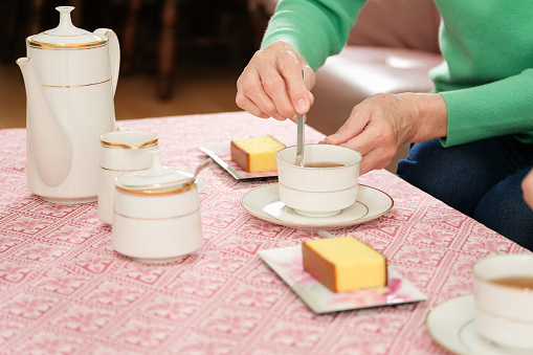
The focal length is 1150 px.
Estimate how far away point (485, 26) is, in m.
1.673
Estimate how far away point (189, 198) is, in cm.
119.3
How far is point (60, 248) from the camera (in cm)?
126.1
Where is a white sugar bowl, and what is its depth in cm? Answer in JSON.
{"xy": [156, 215], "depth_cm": 117.8}
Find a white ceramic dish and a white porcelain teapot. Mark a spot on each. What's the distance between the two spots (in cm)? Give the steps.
White ceramic dish: at (337, 300), depth ≈ 111.1 cm
White porcelain teapot: at (69, 107), depth ≈ 136.3 cm
Gap in the image plane ≈ 36.4 cm
Depth gap = 136.3 - 111.1 = 25.2 cm
Total distance = √(gap in the image plane² + depth gap²) = √(36.4² + 25.2²) = 44.3 cm
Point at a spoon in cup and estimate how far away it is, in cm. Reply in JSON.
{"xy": [301, 134], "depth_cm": 137.9}
